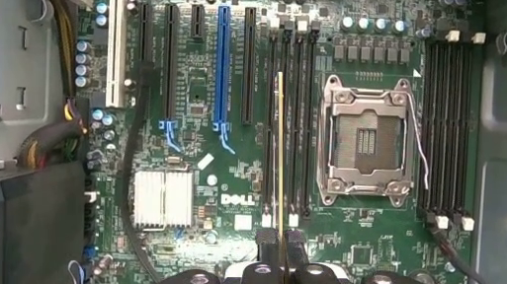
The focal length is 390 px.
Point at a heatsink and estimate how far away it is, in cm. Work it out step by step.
Location: (163, 192)
Edge pixels: (133, 199), (193, 199)
Size in the image = 193 - 133 = 60 px
Actual size ≈ 4.6 cm
Depth = focal length * actual size / size in the image = 390 * 4.6 / 60 = 29.9 cm
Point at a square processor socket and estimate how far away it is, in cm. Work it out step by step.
Location: (366, 142)
Edge pixels: (364, 194), (367, 89)
Size in the image = sqrt((367 - 364)^2 + (194 - 89)^2) = 105 px
Actual size ≈ 8.3 cm
Depth = focal length * actual size / size in the image = 390 * 8.3 / 105 = 30.8 cm
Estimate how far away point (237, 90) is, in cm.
30.7
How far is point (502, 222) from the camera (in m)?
0.28
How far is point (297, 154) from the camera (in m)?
0.31
